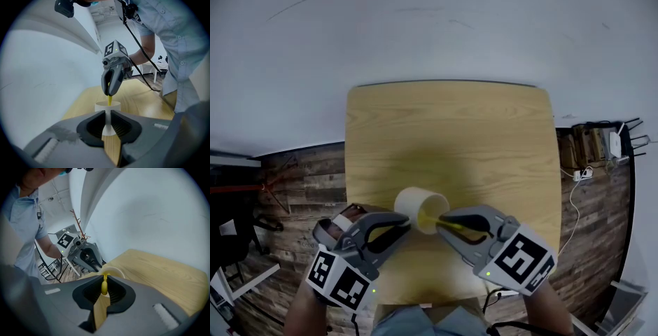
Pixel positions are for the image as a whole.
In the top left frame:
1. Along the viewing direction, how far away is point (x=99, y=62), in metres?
1.722 m
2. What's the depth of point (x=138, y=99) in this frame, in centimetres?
24.3 cm
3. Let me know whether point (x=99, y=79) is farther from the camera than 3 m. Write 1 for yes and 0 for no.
0
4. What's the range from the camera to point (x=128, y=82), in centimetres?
46.6 cm
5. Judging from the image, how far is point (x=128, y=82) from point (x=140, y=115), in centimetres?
35.0 cm
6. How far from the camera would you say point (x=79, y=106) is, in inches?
11.8 in
